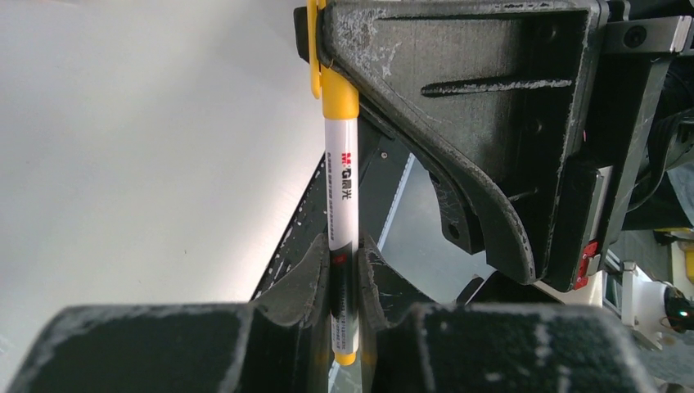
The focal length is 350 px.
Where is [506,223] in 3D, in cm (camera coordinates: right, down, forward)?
(5.6, 0.9, 12.5)

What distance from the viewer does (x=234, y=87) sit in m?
0.408

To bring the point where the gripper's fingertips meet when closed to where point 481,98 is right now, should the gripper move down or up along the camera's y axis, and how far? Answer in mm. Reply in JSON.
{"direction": "up", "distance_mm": 49}

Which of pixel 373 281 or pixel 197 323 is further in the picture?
pixel 373 281

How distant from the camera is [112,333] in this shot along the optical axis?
32mm

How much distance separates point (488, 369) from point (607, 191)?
4.69 inches

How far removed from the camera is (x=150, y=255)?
332 millimetres

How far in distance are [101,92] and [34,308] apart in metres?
0.197

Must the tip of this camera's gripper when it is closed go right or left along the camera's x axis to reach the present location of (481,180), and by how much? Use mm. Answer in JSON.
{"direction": "right", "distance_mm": 45}

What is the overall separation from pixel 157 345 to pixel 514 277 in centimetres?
13.7

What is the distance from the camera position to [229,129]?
396mm

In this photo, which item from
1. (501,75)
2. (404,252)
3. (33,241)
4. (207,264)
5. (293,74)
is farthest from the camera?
(404,252)

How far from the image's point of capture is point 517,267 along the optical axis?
0.441ft

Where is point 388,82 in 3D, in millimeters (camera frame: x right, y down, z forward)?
(11, -32, 98)

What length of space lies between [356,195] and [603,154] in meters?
0.085

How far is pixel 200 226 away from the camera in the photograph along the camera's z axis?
0.361m

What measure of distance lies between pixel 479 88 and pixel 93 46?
0.384 meters

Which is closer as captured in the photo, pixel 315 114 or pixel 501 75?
pixel 501 75

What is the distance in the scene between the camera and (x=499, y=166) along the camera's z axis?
12.4cm

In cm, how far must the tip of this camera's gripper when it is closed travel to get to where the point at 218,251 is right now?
25.8

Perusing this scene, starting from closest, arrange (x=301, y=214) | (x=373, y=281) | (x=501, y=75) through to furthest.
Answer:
(x=373, y=281) → (x=501, y=75) → (x=301, y=214)

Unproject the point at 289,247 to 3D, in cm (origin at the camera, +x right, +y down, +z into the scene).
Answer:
(-6.9, 5.8, 40.9)

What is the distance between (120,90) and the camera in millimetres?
342

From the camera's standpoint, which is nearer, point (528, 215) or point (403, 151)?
point (528, 215)

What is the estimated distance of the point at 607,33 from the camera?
0.105 m

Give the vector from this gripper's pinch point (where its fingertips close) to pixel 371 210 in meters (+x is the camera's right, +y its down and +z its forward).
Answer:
(0.033, 0.000, 0.331)

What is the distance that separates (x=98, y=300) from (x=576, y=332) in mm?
371
